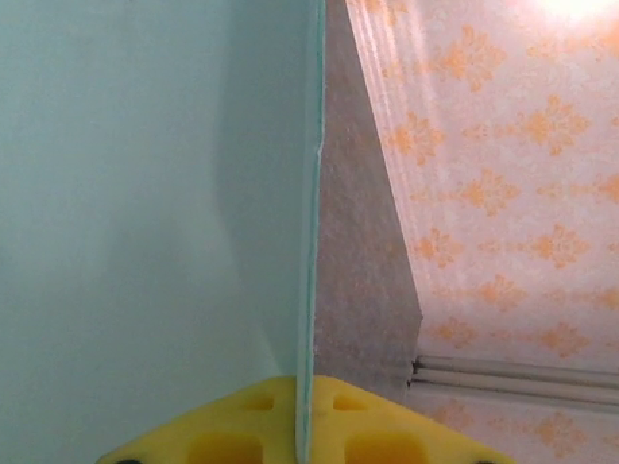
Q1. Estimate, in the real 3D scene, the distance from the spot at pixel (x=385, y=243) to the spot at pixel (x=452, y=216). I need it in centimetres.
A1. 8.5 centimeters

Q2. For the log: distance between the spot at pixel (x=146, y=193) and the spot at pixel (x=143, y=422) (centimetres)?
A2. 5.2 centimeters

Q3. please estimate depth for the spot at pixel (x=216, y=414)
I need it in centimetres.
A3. 7.7 centimeters

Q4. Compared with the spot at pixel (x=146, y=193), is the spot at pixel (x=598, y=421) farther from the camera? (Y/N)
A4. Y

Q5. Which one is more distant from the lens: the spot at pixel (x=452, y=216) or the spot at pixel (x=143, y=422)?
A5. the spot at pixel (x=452, y=216)

